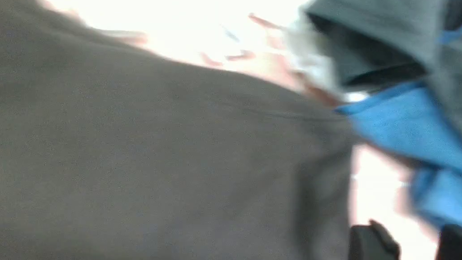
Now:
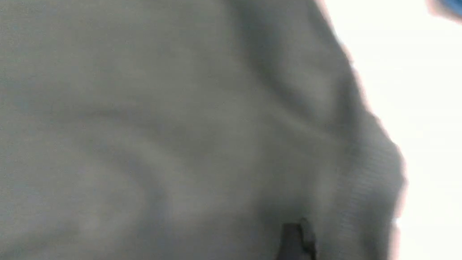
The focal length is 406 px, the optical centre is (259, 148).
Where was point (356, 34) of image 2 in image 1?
[364, 207]
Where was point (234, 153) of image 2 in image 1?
[260, 258]
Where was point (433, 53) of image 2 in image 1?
[406, 237]
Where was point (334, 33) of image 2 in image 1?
[351, 201]
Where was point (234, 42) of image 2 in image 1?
[287, 183]
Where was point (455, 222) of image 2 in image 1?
out of view
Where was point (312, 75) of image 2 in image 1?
[329, 223]
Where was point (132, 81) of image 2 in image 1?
[209, 183]
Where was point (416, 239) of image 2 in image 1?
out of view
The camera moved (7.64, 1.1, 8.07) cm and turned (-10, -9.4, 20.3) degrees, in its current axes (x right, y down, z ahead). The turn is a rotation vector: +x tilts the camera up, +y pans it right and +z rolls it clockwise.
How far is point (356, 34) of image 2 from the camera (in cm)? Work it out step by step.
In image 1: (364, 207)
Lens distortion: small
Corrected for the turn = (364, 207) rotated by (10, 9.4, -20.3) degrees = (440, 84)
Shift in x = 440 - 356 = 84 px
Pixels from centre = 440 - 259 = 181 px
Depth = (focal length · move right - pixels from centre · move ahead) / shift = (406 · 7.64 - 181 · 8.07) / 84 = (3101.84 - 1460.67) / 84 = 1641.17 / 84 = 19.5 cm
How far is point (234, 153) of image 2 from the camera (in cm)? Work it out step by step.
In image 1: (260, 258)
Lens distortion: small
Corrected for the turn = (260, 258) rotated by (10, 9.4, -20.3) degrees = (351, 169)
Shift in x = 351 - 234 = 117 px
Pixels from centre = 351 - 259 = 92 px
Depth = (focal length · move right - pixels from centre · move ahead) / shift = (406 · 7.64 - 92 · 8.07) / 117 = (3101.84 - 742.44) / 117 = 2359.4 / 117 = 20.2 cm
